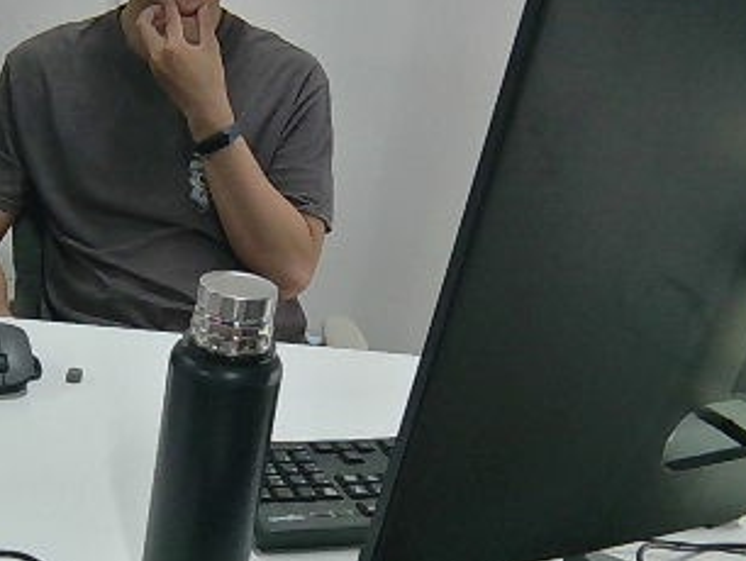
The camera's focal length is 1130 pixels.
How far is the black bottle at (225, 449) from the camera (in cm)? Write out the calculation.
Physical span: about 6.5 cm
Edge pixels: (160, 439), (264, 456)
Span in the image = sqrt((264 - 160)^2 + (456 - 439)^2) = 105 px
Depth = focal length * physical span / span in the image = 1130 * 6.5 / 105 = 70.0 cm
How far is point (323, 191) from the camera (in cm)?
150.3
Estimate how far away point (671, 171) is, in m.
0.513
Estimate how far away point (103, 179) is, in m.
1.476
